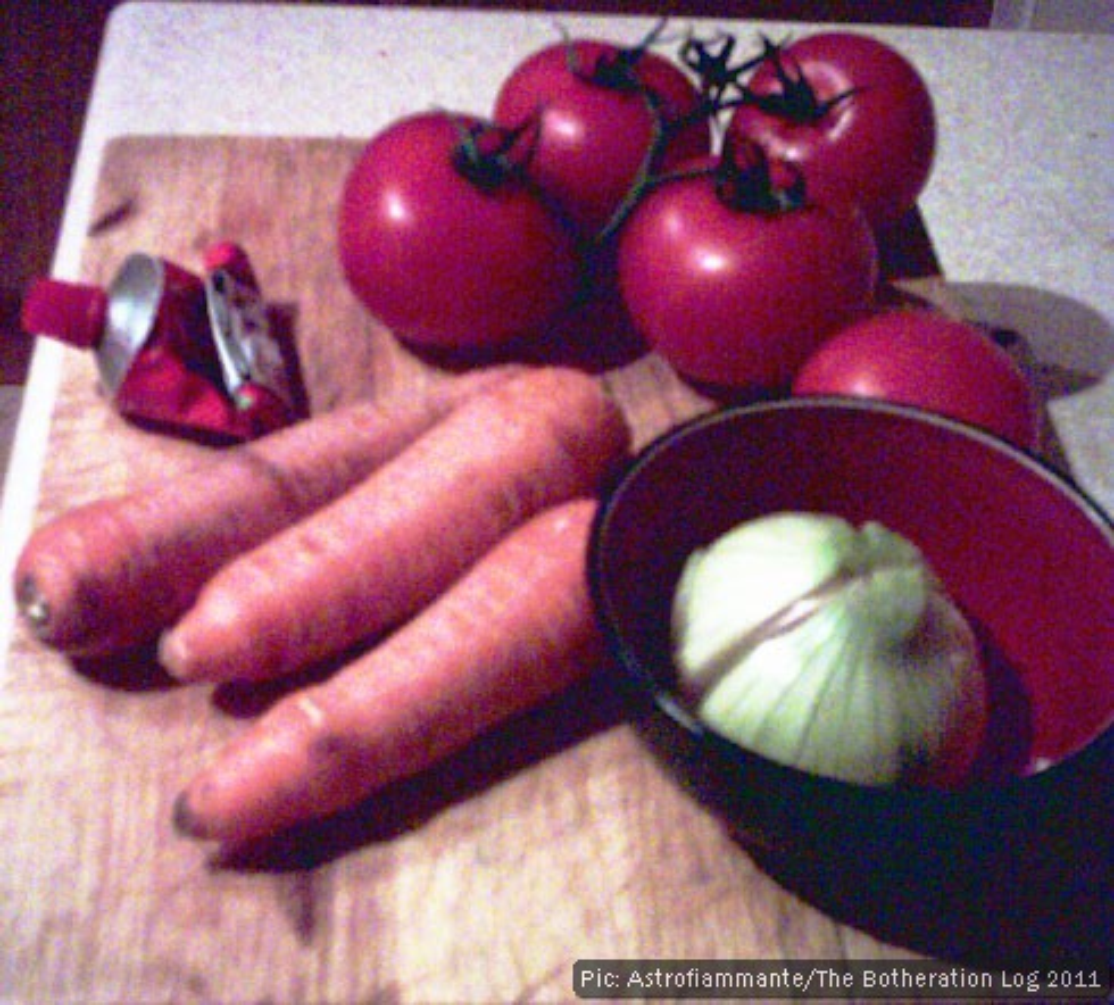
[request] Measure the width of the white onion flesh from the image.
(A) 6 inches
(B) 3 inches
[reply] (B)
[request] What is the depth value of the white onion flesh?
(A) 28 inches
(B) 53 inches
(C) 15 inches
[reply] (C)
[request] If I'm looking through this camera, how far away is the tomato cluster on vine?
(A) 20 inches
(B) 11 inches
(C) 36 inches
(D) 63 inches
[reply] (A)
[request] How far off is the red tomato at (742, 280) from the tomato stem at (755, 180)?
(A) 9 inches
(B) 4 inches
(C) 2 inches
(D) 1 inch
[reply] (D)
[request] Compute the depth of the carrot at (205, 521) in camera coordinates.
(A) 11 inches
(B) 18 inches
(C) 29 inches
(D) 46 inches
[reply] (B)
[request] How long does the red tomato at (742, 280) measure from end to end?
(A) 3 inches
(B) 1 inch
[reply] (A)
